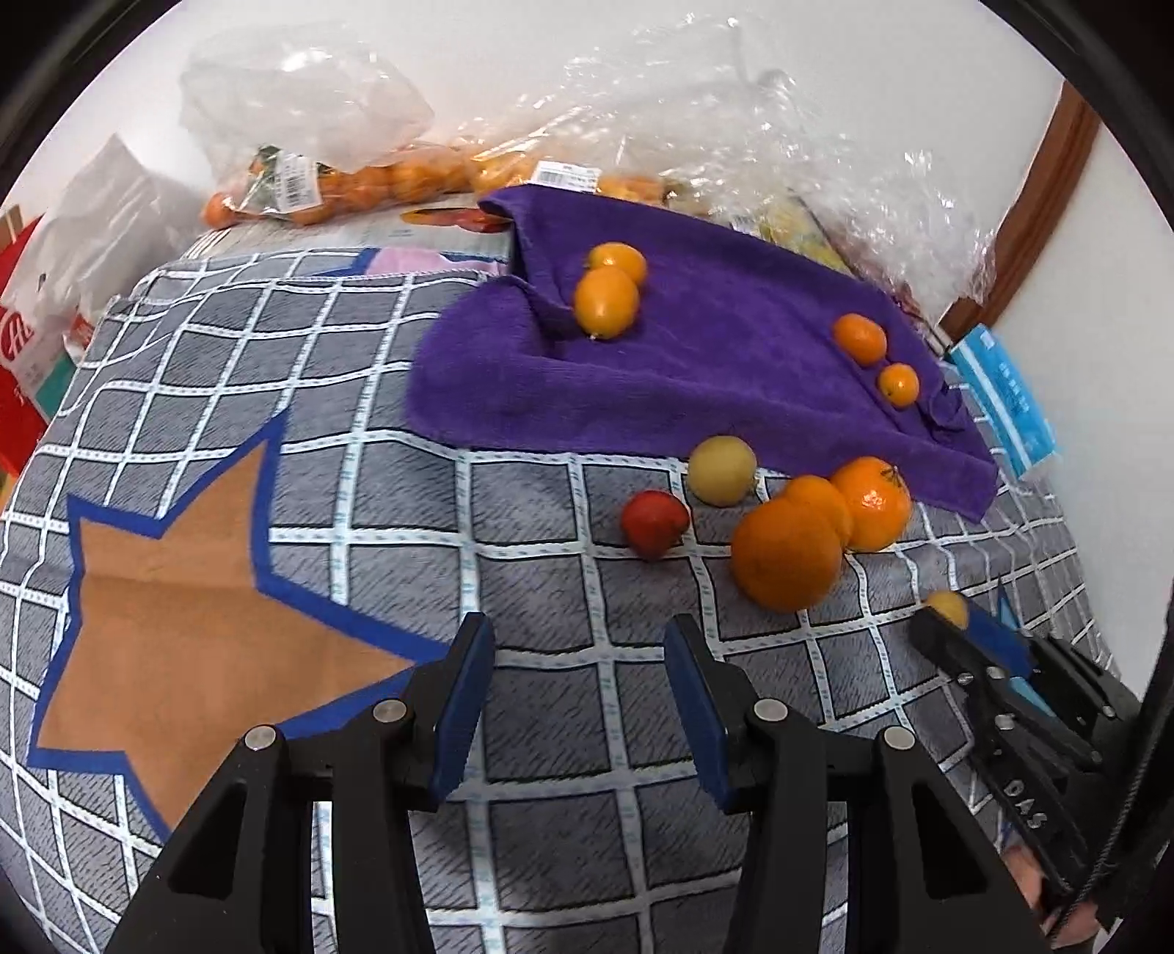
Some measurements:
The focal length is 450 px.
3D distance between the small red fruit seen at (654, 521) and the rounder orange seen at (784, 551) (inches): 2
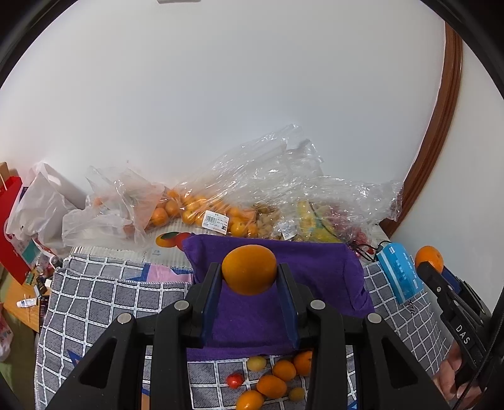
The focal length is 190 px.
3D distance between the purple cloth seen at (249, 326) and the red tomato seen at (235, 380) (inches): 4
